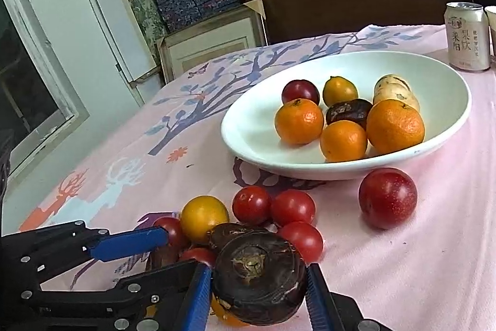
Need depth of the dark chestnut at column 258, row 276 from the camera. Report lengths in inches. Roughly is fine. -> 5 in
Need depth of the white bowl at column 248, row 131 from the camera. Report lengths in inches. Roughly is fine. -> 12 in
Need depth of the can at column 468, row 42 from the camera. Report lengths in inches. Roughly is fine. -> 10 in
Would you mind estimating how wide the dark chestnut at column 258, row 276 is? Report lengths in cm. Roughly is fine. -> 4 cm
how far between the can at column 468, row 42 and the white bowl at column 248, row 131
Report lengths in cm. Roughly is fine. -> 31 cm
